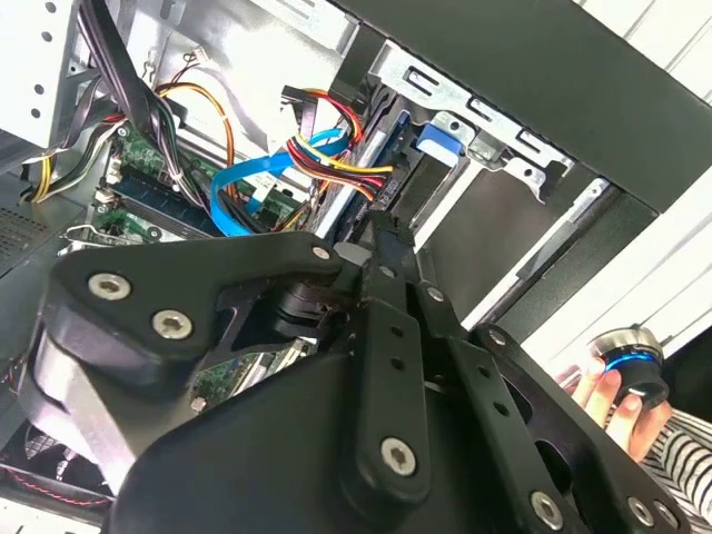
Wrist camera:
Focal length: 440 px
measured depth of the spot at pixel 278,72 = 308 mm
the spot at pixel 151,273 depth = 77 mm
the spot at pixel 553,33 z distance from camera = 135 mm
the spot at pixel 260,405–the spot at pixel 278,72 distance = 288 mm
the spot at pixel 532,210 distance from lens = 215 mm
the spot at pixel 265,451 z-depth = 62 mm
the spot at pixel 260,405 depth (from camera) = 68 mm
